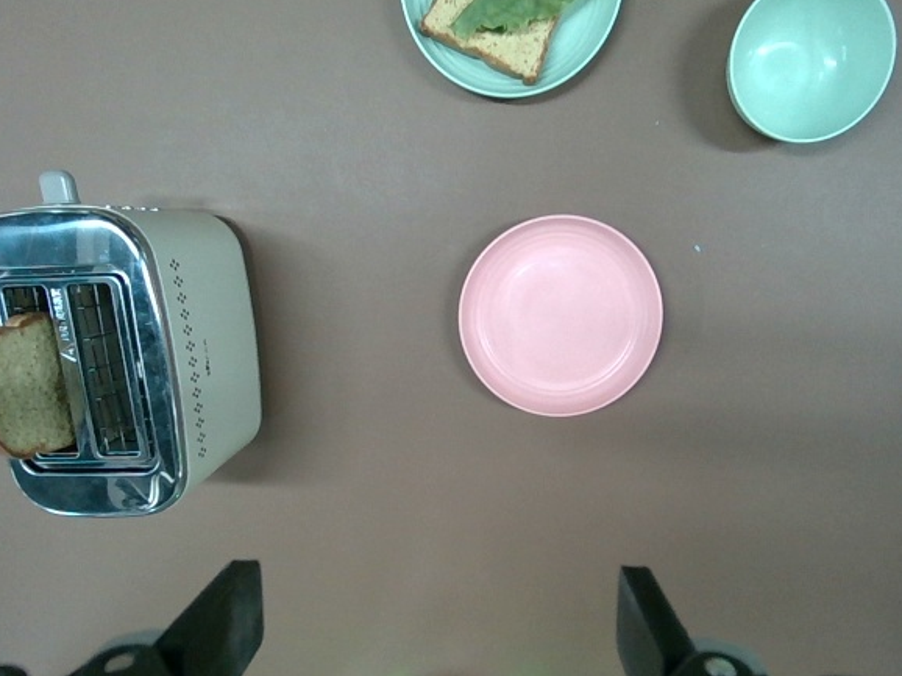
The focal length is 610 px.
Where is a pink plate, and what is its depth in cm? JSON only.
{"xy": [559, 297], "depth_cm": 61.1}
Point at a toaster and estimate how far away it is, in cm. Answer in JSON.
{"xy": [142, 286], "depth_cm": 45.6}
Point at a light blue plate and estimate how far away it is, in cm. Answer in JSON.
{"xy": [587, 24], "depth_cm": 54.4}
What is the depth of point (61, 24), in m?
0.580
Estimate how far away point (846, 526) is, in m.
0.650
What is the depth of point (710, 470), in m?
0.645
